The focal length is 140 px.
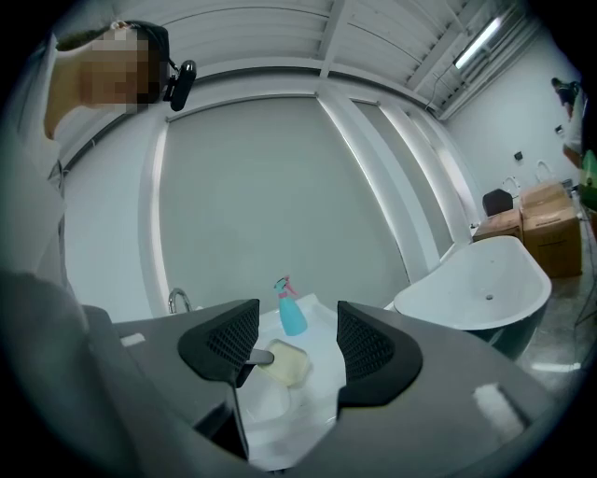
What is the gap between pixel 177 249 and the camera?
0.649 m

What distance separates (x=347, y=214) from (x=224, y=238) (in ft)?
2.554

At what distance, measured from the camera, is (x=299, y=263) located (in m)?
0.777

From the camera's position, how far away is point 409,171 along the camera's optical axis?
1.191 meters

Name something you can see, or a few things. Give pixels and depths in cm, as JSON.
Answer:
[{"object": "dish", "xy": [286, 363], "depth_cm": 24.0}]

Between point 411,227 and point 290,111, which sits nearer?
point 411,227

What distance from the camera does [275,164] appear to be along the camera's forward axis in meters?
0.892

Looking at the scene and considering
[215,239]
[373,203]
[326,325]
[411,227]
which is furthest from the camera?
[373,203]

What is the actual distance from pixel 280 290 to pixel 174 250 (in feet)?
2.221

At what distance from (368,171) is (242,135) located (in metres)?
1.041

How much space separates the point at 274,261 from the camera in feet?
2.464

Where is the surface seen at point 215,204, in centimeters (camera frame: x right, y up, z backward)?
(-49.3, 18.0, -75.2)

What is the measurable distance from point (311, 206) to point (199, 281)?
30.64 inches

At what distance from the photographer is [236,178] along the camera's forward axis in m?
0.813

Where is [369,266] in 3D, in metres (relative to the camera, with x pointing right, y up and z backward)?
(0.465, -0.206, -0.867)

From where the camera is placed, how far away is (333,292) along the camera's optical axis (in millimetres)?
778

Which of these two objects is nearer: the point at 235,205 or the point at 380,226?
the point at 235,205

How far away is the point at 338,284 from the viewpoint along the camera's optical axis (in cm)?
79.5
